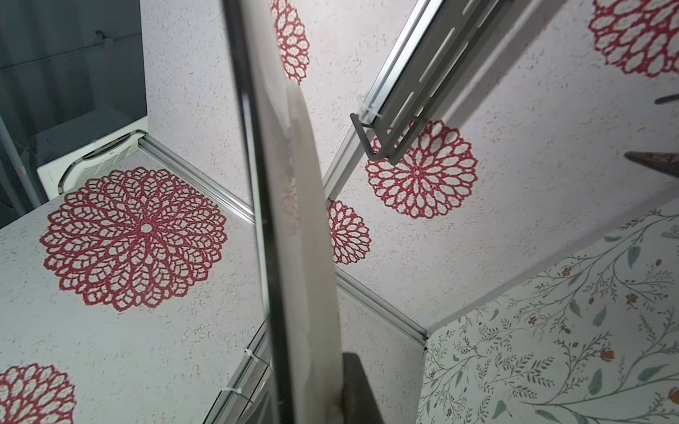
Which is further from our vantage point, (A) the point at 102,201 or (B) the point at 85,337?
(A) the point at 102,201

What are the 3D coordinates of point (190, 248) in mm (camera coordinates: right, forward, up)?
(-371, 707, -84)

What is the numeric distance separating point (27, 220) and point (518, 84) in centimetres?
96.3

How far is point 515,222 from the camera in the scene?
1.882ft

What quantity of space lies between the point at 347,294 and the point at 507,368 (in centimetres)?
41.6

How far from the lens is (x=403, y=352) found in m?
0.813

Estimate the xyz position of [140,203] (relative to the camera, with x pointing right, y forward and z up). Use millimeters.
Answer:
(-506, 713, 20)

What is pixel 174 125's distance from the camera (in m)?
0.740

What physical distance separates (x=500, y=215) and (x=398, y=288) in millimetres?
319

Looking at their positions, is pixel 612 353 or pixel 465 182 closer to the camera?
pixel 612 353

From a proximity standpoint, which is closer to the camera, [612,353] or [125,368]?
[612,353]

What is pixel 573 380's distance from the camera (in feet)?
1.329

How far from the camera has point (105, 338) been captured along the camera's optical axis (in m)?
0.539

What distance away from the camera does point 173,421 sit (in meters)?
0.520

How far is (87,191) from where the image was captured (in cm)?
67.1

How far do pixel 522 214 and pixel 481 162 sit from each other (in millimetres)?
125

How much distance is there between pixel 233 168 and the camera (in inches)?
29.83

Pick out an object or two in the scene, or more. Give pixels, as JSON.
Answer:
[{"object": "plate", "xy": [296, 266]}]
